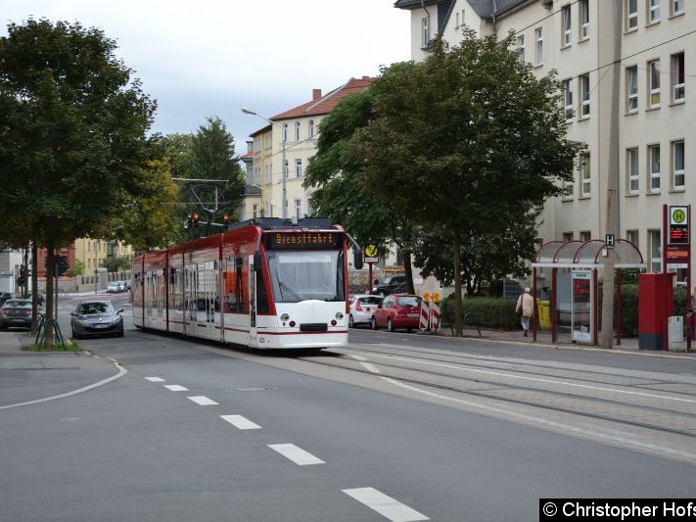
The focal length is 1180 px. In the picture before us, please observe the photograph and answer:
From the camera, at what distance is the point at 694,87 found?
4246 centimetres

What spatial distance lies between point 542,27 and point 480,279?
1219cm

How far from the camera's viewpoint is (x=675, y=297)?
34.5m

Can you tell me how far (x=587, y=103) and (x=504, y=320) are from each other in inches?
440

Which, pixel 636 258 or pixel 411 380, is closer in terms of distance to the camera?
pixel 411 380

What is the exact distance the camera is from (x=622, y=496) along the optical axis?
7.83 m

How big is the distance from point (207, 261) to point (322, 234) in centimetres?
667

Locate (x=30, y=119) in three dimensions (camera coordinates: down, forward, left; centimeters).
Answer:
(-347, 2905, 781)

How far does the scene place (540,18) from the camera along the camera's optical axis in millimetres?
54088

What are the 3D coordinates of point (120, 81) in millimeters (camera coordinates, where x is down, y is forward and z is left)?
(-4677, 30767, 5929)

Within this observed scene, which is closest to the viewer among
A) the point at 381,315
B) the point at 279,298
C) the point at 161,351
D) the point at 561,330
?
the point at 279,298

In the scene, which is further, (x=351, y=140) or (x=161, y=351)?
(x=351, y=140)

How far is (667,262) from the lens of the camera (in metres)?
28.4

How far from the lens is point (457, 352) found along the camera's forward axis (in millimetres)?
28964

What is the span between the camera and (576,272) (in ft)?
108

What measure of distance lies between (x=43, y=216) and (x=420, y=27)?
4421cm

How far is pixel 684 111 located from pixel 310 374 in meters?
26.8

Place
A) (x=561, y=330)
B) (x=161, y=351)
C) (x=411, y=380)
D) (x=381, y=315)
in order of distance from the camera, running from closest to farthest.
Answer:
(x=411, y=380)
(x=161, y=351)
(x=561, y=330)
(x=381, y=315)

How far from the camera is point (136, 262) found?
48633 mm

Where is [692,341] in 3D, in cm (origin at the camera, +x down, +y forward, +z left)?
(223, 3264, -958)

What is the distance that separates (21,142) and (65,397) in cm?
1398

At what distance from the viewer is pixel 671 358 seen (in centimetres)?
2671

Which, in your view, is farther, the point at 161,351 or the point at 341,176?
the point at 341,176
